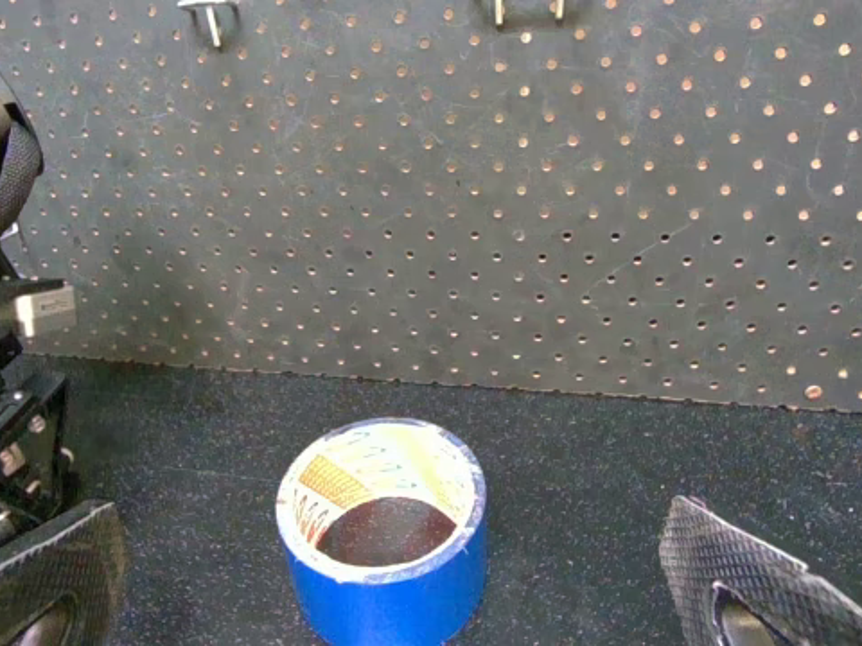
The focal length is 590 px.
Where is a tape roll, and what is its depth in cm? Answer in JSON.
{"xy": [383, 496], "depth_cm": 30.4}
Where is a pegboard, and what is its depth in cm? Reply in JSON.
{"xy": [622, 200], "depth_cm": 31.2}
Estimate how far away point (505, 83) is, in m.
0.301
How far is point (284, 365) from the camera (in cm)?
41.4
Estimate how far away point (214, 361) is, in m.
0.426
